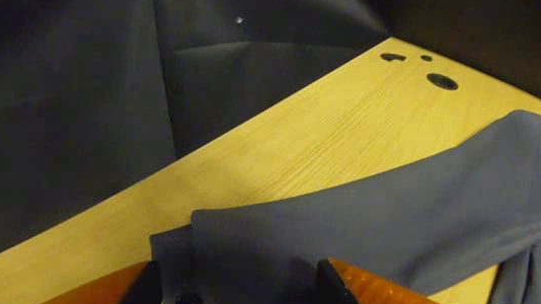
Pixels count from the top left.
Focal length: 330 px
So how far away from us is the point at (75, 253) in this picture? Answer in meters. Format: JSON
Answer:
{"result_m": 0.187}
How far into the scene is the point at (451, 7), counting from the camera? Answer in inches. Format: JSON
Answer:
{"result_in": 17.5}
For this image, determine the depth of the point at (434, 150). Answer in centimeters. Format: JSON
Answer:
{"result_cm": 32.6}
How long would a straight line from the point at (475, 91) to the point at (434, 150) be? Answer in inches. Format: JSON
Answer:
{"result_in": 8.8}
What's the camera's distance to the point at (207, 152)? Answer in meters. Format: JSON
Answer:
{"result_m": 0.291}
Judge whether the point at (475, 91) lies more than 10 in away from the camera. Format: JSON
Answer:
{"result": true}
